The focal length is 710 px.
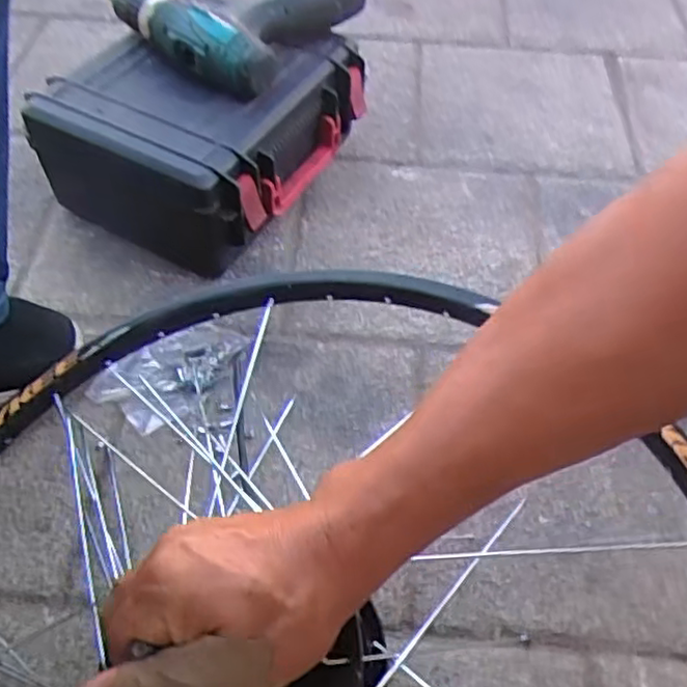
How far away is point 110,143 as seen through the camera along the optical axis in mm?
630

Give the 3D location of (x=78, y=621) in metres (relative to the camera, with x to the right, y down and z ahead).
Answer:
(-0.183, 0.192, 0.489)

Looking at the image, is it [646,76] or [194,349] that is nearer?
[194,349]

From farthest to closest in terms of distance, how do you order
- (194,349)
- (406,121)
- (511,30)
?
1. (511,30)
2. (406,121)
3. (194,349)

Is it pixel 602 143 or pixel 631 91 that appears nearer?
pixel 602 143

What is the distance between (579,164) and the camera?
78.0 cm

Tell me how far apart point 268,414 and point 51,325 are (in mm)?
215

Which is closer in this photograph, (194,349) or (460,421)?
(460,421)

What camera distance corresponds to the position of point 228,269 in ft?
2.220

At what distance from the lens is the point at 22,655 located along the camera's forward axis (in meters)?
0.480

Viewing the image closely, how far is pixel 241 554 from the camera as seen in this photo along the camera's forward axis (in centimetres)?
30.8

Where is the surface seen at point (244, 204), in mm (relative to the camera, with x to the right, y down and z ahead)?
(-87, -121, 620)

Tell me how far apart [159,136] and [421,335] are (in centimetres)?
29.1

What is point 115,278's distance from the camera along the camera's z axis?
0.682 metres

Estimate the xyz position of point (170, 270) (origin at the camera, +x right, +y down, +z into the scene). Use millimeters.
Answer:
(-169, -71, 691)

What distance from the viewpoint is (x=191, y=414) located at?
0.581 m

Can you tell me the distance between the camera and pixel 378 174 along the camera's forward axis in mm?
772

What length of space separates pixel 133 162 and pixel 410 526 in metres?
0.451

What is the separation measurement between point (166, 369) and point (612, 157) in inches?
21.45

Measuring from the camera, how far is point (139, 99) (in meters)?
0.662

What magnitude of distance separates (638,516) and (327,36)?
544 millimetres

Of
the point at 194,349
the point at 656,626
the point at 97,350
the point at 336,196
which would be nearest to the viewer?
the point at 656,626

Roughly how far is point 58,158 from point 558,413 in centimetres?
58.5
